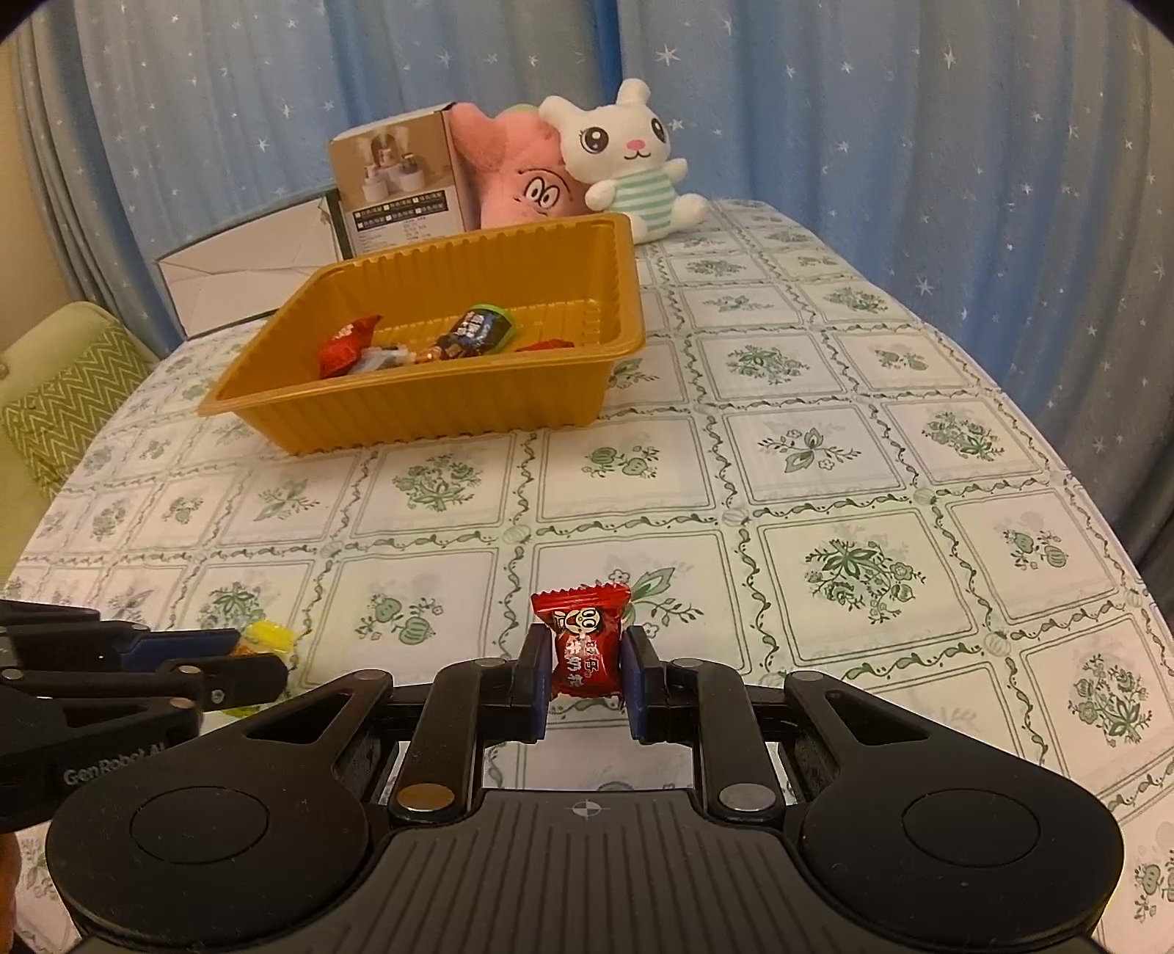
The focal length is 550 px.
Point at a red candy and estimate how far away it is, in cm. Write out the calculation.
Location: (580, 642)
Edge pixels: (580, 586), (586, 698)
Span in pixels = √((586 - 580)² + (698 - 586)²) = 112 px
Physical span ≈ 3.0 cm
Depth = focal length × physical span / span in pixels = 550 × 3.0 / 112 = 14.7 cm
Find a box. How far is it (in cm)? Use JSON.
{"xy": [400, 183], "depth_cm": 47.9}
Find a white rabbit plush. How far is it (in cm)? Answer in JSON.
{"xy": [627, 158], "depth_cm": 45.2}
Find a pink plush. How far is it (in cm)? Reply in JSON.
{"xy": [520, 179], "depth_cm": 49.0}
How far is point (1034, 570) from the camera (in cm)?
18.9
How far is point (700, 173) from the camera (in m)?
0.63
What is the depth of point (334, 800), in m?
0.05
